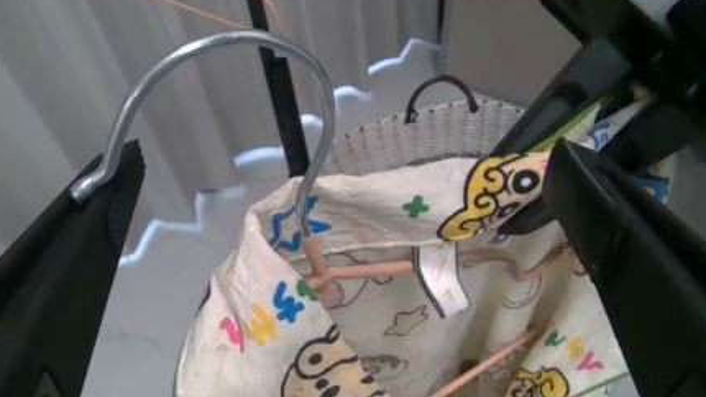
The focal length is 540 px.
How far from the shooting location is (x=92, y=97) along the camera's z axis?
1168 mm

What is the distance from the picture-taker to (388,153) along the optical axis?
45.50 inches

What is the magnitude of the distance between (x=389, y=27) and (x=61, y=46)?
114.7 centimetres

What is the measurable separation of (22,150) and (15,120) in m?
0.075

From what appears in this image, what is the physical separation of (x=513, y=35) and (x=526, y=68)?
0.365ft

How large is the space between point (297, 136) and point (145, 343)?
772mm

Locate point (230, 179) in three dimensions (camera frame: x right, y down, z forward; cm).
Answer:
(-37.5, -5.6, 160.5)

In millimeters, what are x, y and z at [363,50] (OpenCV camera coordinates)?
(34, -495, 1772)

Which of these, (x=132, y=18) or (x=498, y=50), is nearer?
(x=132, y=18)

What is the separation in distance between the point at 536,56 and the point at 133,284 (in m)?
1.355

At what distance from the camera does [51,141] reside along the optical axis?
1.139 m

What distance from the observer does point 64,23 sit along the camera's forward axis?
103.8 centimetres

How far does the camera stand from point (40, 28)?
1.007 m

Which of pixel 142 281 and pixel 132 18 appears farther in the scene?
pixel 142 281

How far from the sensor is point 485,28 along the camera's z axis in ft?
5.629

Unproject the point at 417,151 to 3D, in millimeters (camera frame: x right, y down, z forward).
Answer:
(138, -101, 1172)

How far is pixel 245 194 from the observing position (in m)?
1.619

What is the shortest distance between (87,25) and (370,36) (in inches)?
38.94

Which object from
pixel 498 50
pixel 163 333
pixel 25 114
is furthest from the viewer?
pixel 498 50

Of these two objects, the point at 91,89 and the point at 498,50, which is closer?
the point at 91,89

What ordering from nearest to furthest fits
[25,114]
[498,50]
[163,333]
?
[25,114] → [163,333] → [498,50]

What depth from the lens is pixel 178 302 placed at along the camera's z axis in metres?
1.371

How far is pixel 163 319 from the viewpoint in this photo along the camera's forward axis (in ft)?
4.393
